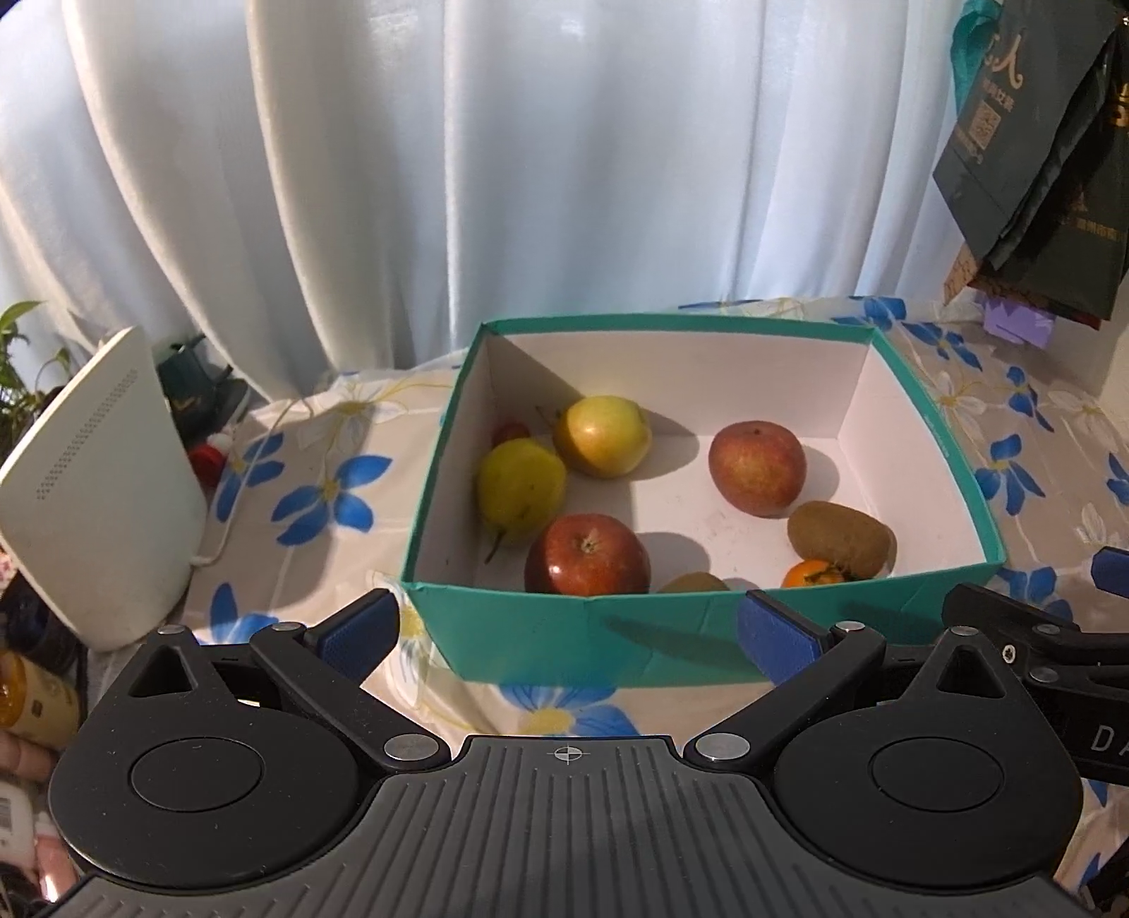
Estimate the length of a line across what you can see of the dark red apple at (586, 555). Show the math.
Real span ≈ 6.4 cm
Edges: (529, 555), (648, 555)
Span in pixels = 648 − 529 = 119 px
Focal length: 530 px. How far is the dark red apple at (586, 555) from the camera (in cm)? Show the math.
Distance from the camera = focal length × real span ÷ span in pixels = 530 × 6.4 ÷ 119 = 28.5 cm
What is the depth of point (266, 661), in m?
0.08
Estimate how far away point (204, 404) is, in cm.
45.5
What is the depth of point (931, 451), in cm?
26.3
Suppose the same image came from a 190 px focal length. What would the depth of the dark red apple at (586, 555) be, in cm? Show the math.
Distance from the camera = focal length × real span ÷ span in pixels = 190 × 6.4 ÷ 119 = 10.2 cm
